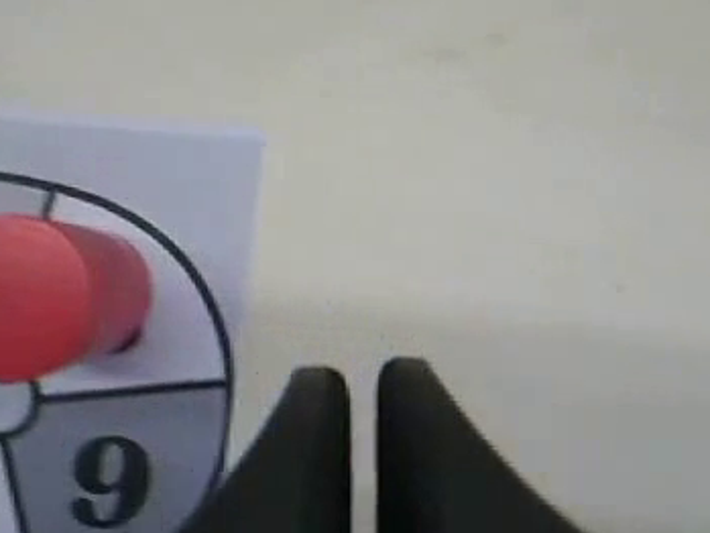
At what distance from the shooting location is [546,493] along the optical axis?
25.0cm

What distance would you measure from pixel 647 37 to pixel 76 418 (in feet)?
0.56

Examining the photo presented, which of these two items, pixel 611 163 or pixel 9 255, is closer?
pixel 9 255

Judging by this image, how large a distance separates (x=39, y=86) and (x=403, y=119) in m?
0.09

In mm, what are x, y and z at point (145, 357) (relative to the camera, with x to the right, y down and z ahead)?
(-52, 22, 248)

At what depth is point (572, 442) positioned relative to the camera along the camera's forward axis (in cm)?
25.0

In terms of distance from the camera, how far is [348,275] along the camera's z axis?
250 millimetres

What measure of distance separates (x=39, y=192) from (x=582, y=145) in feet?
0.45

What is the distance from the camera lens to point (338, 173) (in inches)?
9.85

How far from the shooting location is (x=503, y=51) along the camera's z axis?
9.89 inches

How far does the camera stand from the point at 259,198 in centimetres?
25.0

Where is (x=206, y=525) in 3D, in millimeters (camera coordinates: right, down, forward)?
(-12, 21, 82)

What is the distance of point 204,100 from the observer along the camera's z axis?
0.25 meters

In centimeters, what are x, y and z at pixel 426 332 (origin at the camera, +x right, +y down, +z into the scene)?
(1.8, 1.6, 25.0)

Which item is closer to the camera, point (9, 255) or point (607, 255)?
point (9, 255)

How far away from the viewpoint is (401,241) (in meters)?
0.25

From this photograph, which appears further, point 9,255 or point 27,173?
point 27,173

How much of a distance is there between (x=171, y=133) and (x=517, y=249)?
9.1 cm

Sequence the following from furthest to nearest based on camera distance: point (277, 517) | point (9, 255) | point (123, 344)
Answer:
point (123, 344), point (9, 255), point (277, 517)

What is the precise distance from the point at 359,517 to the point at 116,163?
0.348 ft

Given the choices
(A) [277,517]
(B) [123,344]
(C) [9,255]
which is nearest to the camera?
(A) [277,517]

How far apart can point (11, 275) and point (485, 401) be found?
11.8cm

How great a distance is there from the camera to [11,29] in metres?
0.25
